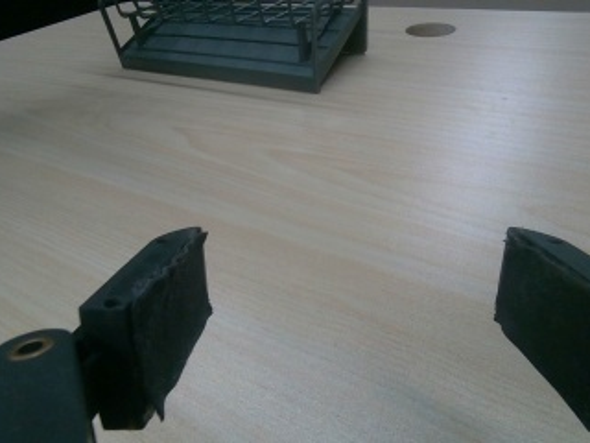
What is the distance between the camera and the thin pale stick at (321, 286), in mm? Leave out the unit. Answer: can't see any thin pale stick
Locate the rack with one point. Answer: (238, 41)
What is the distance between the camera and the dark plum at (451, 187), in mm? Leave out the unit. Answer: no dark plum in view
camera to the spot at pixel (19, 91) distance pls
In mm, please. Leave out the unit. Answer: 417
